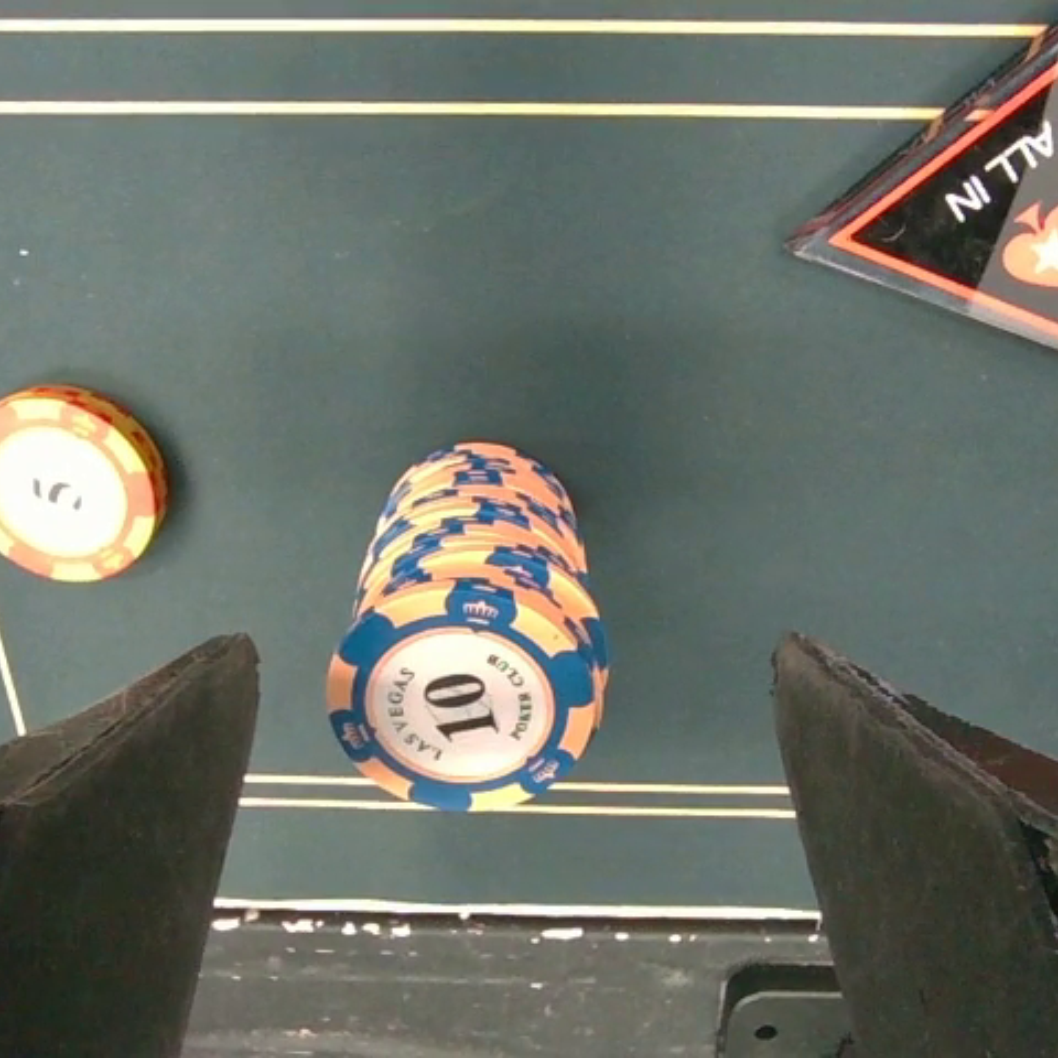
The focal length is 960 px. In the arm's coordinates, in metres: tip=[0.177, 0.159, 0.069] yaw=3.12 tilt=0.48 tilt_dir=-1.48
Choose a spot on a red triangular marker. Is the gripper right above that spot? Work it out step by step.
Red triangular marker: pixel (992, 221)
Going straight down, the gripper lands at: (508, 711)
Error right in the picture ≈ 0.082 m
Error up in the picture ≈ 0.072 m
Picture right, in the arm's axes = (cos(yaw), sin(yaw)) = (cos(3.12), sin(3.12)) = (-1.000, 0.022)
Picture up, in the arm's axes = (-sin(yaw), cos(yaw)) = (-0.022, -1.000)
Move = error right * picture right + error up * picture up = 0.082 * (-1.000, 0.022) + 0.072 * (-0.022, -1.000) = (-0.084, -0.070) m
Goal = tip + move = (0.177, 0.159) + (-0.084, -0.070) = (0.093, 0.089) m
Distance to move = sqrt((-0.084)^2 + (-0.070)^2) = 0.109 m
Lined up (within 0.02 m)? 0.109 >= 0.02, so no
